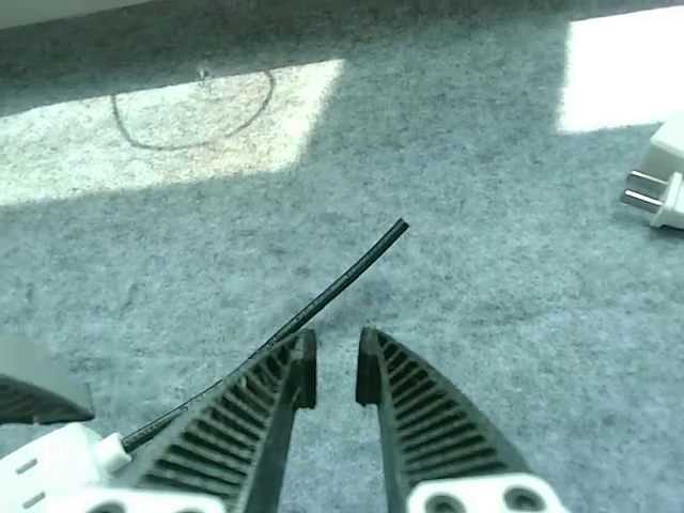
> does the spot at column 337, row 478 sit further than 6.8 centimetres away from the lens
Yep.
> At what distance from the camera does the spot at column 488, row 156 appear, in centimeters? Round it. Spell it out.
Twenty-three centimetres.
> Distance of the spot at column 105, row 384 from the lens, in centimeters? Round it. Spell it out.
Eighteen centimetres.
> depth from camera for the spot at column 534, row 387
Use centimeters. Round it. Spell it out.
Seventeen centimetres.
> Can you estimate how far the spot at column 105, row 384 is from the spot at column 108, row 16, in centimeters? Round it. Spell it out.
Twenty-eight centimetres.
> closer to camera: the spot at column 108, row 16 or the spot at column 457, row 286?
The spot at column 457, row 286.
